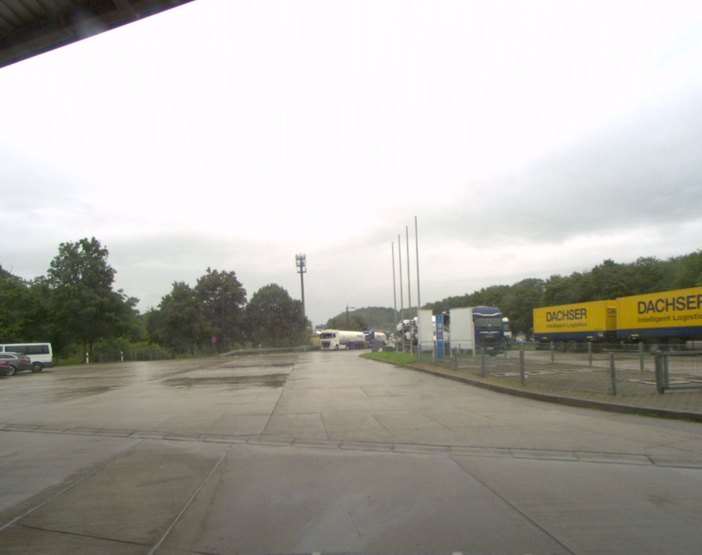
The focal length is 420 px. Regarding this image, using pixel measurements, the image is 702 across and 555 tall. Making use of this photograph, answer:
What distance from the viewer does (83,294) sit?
1545 inches

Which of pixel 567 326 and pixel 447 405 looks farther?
pixel 567 326

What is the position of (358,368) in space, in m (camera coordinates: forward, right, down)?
(23.28, 0.32, 5.19)

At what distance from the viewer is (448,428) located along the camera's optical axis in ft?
24.5

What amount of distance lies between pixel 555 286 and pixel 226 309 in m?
45.4

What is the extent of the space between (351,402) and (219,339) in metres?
57.5

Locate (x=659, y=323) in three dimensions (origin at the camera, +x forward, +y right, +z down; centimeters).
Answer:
(2797, 1925, 310)

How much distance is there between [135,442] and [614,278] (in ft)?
189

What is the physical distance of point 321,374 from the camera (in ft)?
63.6

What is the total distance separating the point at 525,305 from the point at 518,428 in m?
64.4

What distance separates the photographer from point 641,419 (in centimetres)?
770

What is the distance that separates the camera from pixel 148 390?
567 inches

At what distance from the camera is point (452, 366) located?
1834 centimetres

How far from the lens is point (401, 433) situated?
7.04 meters

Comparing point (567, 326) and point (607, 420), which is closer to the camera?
point (607, 420)

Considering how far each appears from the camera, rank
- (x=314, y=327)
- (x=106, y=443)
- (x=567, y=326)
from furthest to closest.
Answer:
(x=314, y=327), (x=567, y=326), (x=106, y=443)

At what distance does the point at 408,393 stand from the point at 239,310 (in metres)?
51.9

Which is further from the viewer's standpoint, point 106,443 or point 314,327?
point 314,327

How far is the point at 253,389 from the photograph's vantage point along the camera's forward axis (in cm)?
1393

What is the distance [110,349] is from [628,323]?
5747 cm

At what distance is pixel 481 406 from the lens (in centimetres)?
975

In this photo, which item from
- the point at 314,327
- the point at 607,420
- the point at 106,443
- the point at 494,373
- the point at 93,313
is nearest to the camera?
the point at 106,443

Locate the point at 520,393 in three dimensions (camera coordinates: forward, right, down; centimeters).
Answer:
(1082, 433, 303)
